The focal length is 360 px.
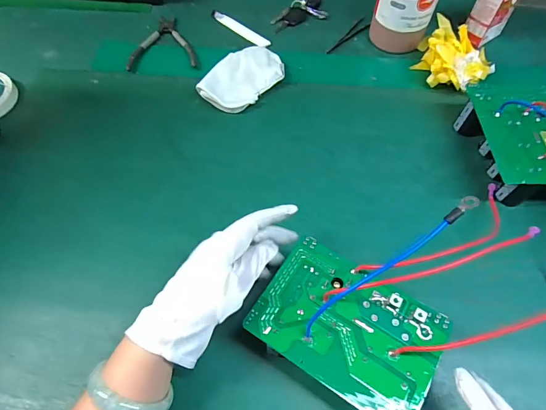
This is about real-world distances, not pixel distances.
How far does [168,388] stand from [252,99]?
1.249ft

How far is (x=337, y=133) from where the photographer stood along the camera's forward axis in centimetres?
50.4

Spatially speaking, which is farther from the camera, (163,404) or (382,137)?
(382,137)

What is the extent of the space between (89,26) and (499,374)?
752mm

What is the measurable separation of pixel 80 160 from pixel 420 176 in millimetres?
442

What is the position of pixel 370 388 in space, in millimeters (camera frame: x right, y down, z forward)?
(81, 152, 296)

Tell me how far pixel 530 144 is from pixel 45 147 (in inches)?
23.72

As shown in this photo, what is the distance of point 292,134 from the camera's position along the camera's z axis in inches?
19.64

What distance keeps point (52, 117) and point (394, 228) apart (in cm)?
47.7

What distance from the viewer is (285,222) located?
0.43 meters

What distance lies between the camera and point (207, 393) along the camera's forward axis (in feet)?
1.09

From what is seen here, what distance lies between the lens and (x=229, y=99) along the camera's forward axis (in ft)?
1.69

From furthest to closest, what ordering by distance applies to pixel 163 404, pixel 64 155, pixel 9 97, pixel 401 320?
pixel 9 97
pixel 64 155
pixel 401 320
pixel 163 404

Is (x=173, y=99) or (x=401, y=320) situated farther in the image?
(x=173, y=99)

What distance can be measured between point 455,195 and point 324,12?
1.323 ft

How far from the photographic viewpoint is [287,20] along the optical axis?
0.63 meters

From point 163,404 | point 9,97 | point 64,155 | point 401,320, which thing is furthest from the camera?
point 9,97

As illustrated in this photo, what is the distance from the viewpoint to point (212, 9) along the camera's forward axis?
0.65m

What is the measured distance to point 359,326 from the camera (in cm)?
32.2

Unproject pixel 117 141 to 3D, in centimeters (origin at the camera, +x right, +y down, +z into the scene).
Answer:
(-21.0, -8.7, 48.5)

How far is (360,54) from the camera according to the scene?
1.934 feet

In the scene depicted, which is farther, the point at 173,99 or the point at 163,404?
the point at 173,99

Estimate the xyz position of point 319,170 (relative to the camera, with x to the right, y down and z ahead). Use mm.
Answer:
(62, -46, 476)
